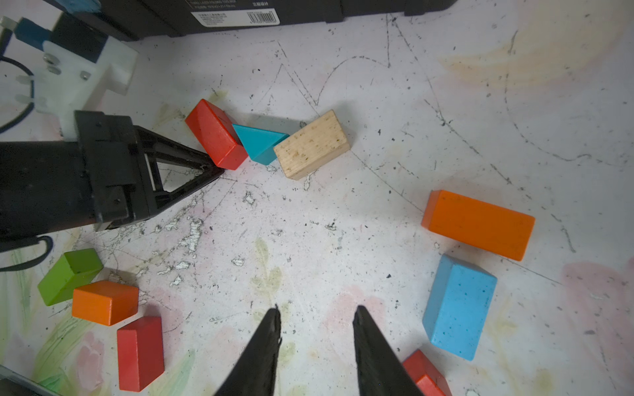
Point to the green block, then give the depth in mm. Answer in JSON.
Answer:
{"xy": [68, 274], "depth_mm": 254}

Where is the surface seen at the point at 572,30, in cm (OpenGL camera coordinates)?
(19.7, 11.6, -16.8)

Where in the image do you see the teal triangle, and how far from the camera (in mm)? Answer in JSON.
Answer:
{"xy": [261, 142], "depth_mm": 198}

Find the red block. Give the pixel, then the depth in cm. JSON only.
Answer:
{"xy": [217, 134], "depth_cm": 20.9}

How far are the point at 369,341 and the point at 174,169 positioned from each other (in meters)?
0.267

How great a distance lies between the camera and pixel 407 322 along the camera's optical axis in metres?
0.191

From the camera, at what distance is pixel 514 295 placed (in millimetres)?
173

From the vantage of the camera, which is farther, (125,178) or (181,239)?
(181,239)

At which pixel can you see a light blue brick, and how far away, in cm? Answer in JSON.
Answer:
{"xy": [459, 306], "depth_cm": 15.7}

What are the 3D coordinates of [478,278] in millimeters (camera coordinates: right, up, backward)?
(114, -54, -154)

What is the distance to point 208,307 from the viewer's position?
241 millimetres

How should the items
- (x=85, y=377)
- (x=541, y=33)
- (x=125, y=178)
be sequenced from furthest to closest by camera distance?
(x=85, y=377) → (x=541, y=33) → (x=125, y=178)

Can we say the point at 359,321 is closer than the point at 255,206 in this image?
Yes

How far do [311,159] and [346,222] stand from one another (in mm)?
64

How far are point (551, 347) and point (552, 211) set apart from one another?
95mm

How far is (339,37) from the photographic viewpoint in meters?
0.214

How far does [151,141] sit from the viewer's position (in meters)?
0.177

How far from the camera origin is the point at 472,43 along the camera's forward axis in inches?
7.29

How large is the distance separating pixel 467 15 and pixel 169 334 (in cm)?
41.7

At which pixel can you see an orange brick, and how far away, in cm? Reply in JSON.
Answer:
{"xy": [477, 225], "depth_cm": 15.4}

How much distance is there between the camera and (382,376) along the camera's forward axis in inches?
2.40

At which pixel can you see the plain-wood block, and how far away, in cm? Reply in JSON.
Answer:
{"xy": [312, 144], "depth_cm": 18.7}

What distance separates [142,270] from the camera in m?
0.266
